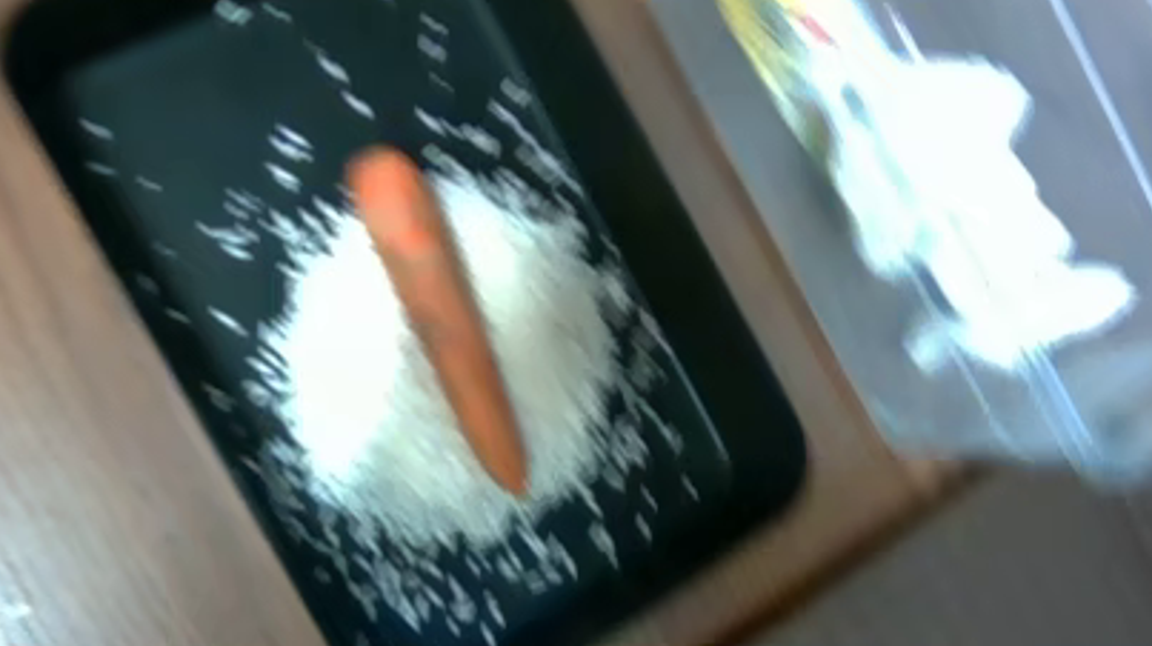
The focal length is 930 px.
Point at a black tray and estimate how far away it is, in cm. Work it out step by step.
Pixel: (158, 72)
Edges: (190, 398), (643, 142)
Size in the image = √((643 − 190)² + (398 − 142)²) = 520 px
True size ≈ 19.3 cm
Depth = focal length × true size ÷ size in the image = 930 × 19.3 ÷ 520 = 34.5 cm
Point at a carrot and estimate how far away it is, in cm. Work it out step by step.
Pixel: (398, 207)
Edges: (372, 147), (524, 492)
Size in the image = √((524 − 372)² + (492 − 147)²) = 377 px
True size ≈ 13.3 cm
Depth = focal length × true size ÷ size in the image = 930 × 13.3 ÷ 377 = 32.8 cm
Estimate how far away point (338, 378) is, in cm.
33.2
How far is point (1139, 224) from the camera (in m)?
0.355
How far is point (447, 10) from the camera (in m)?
0.354
